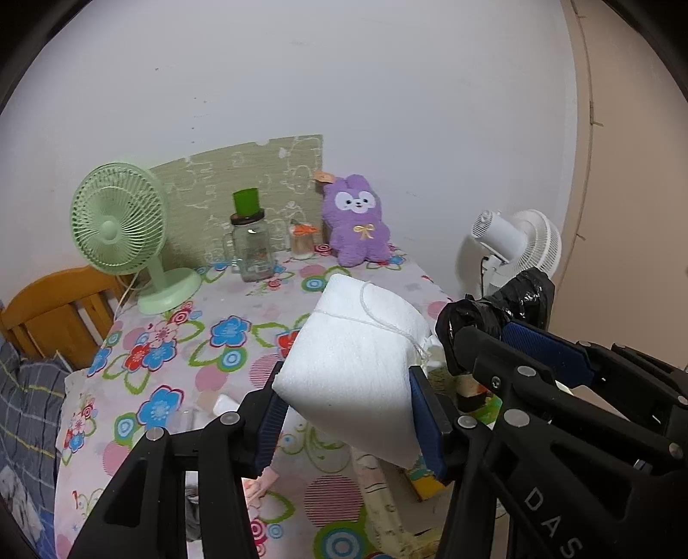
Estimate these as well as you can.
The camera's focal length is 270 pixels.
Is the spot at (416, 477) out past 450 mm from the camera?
No.
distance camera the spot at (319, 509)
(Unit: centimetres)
19.1 cm.
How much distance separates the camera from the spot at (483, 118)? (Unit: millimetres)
576 mm.
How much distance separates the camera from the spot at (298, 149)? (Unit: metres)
0.532 m.
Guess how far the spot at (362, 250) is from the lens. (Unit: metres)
0.549 m.
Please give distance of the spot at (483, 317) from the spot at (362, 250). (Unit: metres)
0.444 m.
